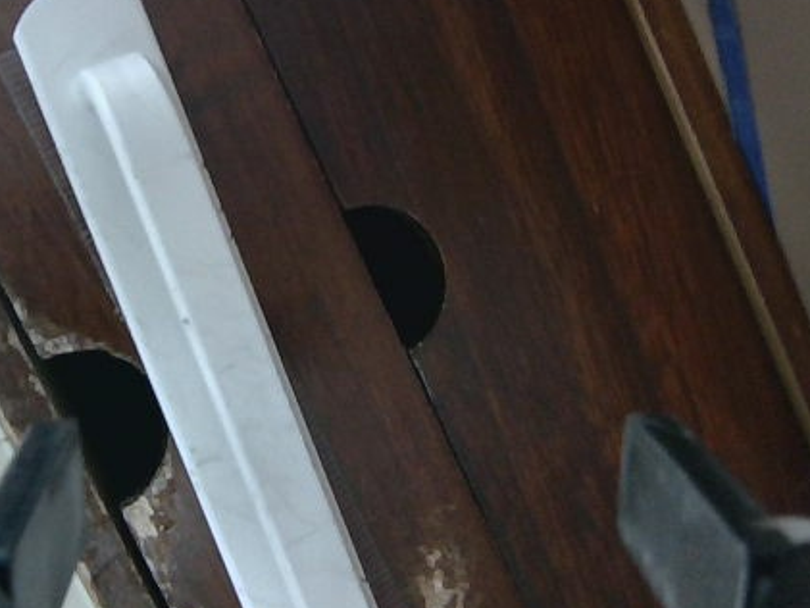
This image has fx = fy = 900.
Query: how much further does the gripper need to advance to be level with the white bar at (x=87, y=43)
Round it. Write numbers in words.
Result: five centimetres
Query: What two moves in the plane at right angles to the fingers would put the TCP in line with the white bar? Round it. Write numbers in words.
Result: left: six centimetres, up: six centimetres
